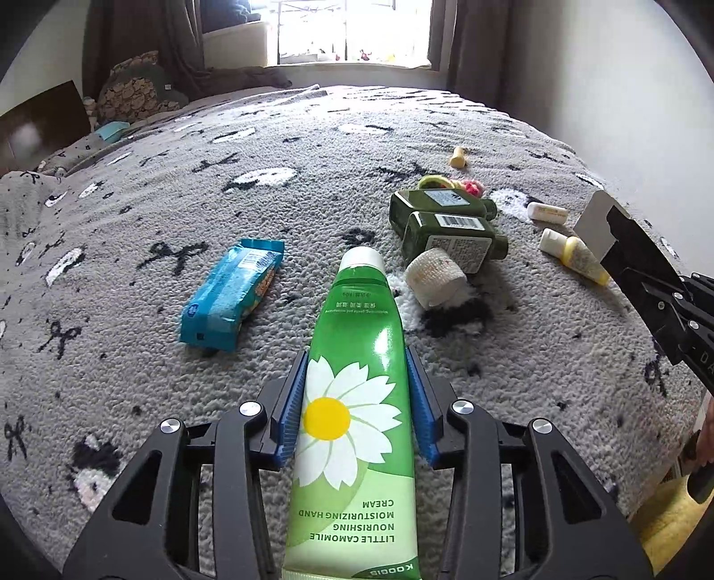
In this picture, how far from the camera is pixel (202, 226)? A rough figure will do.
=> 244 millimetres.
From where this photo was taken, how far away is pixel (245, 101)? A rough figure will do.
=> 752 millimetres.
What's the distance to pixel (384, 296) from the camera position? A rough figure will do.
=> 136 millimetres, roughly.
Nearer to camera: pixel (199, 192), or pixel (192, 254)?
=> Going with pixel (192, 254).
How far off is pixel (410, 382) from whoever took this picture? A rough figure will do.
=> 103 millimetres.
